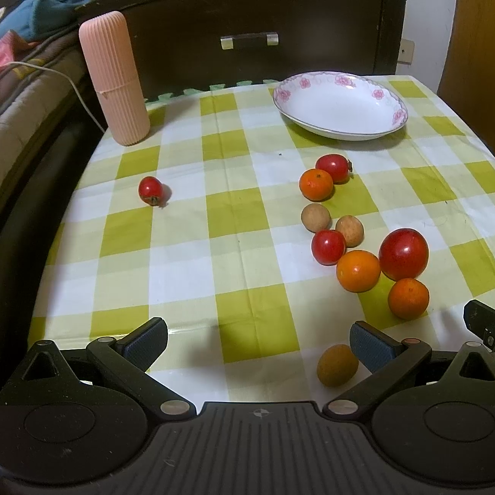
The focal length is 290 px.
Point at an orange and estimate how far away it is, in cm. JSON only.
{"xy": [357, 269], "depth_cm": 20.3}
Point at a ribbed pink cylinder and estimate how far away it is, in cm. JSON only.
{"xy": [109, 37], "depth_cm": 20.8}
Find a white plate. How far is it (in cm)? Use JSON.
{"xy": [338, 105], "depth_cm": 35.9}
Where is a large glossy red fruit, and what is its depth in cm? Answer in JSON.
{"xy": [404, 250], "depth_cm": 19.7}
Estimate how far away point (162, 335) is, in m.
0.14
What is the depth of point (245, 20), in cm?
32.9
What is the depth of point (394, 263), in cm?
20.3
